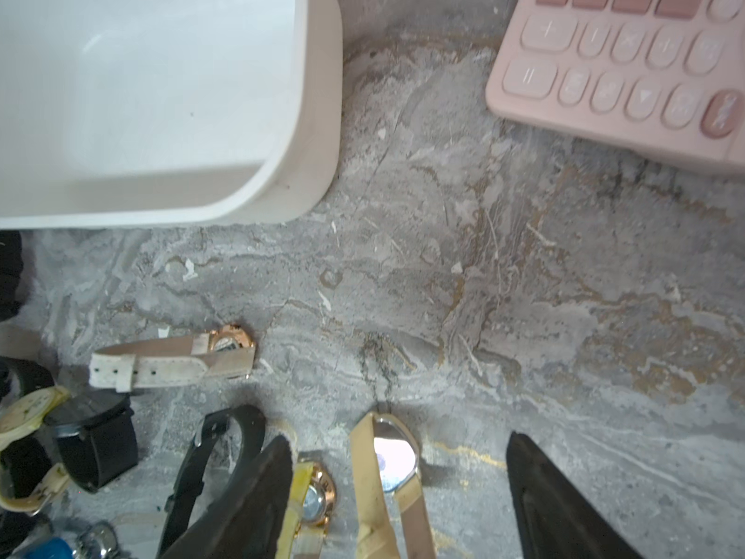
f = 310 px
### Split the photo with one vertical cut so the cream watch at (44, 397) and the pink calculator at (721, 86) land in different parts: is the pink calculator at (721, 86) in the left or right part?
right

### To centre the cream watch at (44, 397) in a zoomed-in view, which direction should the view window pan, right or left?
left

